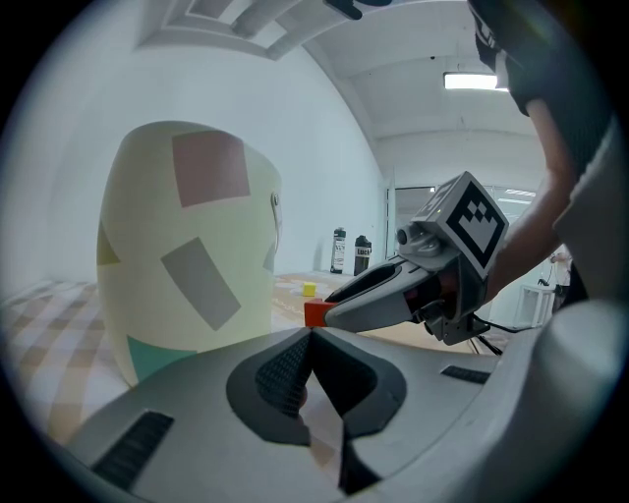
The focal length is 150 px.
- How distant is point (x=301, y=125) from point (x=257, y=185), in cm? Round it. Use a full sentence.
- Measured in 3D, the distance from point (x=257, y=185) to point (x=301, y=125) is 86 cm.
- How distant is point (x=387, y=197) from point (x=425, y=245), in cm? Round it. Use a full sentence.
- Measured in 3D, the distance from point (x=425, y=245) to point (x=387, y=197) is 298 cm.
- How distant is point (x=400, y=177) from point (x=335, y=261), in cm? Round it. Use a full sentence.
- Measured in 3D, the distance from point (x=335, y=261) to point (x=400, y=177) is 270 cm.
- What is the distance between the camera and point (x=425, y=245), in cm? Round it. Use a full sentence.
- Point (x=425, y=245) has a depth from the camera of 11 cm.
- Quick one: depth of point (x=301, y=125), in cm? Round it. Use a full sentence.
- Measured from the camera, point (x=301, y=125) is 66 cm away.
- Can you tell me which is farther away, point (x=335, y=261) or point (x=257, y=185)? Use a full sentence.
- Measured from the camera, the farther of point (x=335, y=261) and point (x=257, y=185) is point (x=335, y=261).
